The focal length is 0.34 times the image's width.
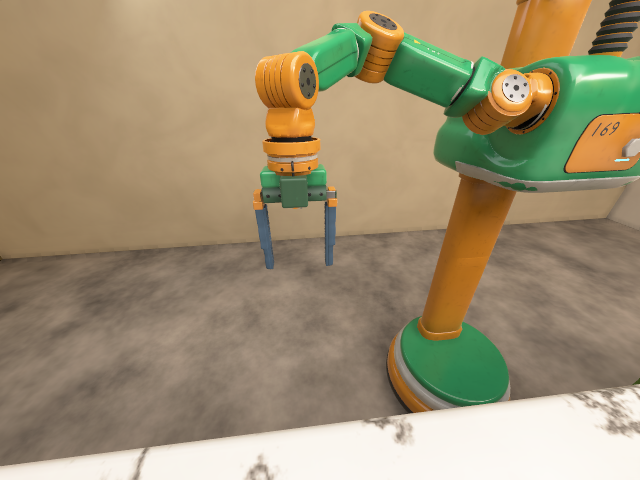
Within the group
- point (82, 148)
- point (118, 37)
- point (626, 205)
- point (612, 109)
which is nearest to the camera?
point (612, 109)

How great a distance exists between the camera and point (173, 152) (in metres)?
1.553

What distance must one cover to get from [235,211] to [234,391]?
3.981ft

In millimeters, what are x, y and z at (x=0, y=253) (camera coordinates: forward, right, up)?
(1781, -2381, -101)

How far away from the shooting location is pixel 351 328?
3.949 feet

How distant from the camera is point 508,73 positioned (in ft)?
1.172

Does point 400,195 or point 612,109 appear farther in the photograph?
point 400,195

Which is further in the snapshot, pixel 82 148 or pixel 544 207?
pixel 544 207

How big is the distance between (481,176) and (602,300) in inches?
61.29

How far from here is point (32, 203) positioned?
162.4 centimetres

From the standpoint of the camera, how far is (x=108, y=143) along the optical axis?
149.0cm

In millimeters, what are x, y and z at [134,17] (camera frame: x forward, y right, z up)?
(1218, -945, 1134)

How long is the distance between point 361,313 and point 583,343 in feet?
3.333

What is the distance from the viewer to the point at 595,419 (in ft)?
0.630

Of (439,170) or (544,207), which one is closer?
(439,170)

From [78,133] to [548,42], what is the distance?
216.0 cm

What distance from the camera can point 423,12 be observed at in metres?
1.323

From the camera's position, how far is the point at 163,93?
1390 millimetres

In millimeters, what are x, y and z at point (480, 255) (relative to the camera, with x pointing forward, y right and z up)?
(721, 484, -47)

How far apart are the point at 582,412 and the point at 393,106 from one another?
1.702 meters

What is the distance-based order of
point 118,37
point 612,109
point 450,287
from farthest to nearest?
point 118,37, point 450,287, point 612,109

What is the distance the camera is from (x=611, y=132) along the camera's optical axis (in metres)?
0.377

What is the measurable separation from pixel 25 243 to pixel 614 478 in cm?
286.3
